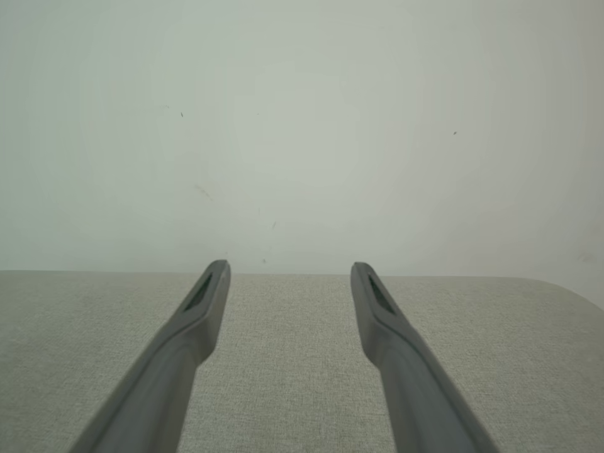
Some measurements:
When the spot at (518, 407) and the spot at (19, 340) are compared by distance to the camera, the closer is the spot at (518, 407).
Measured from the camera, the closer of the spot at (439, 232) and the spot at (543, 306) is the spot at (543, 306).
The photo places the spot at (495, 34) at a depth of 612 millimetres.
The range from the camera to the spot at (445, 279) is 461 millimetres.
The range from the camera to the spot at (351, 111) is 656 millimetres.
The 3D distance between the spot at (495, 34) and the spot at (439, 232) comes to 397 millimetres.
The segment joining the spot at (445, 279) and the spot at (19, 340) has a length of 555 millimetres.
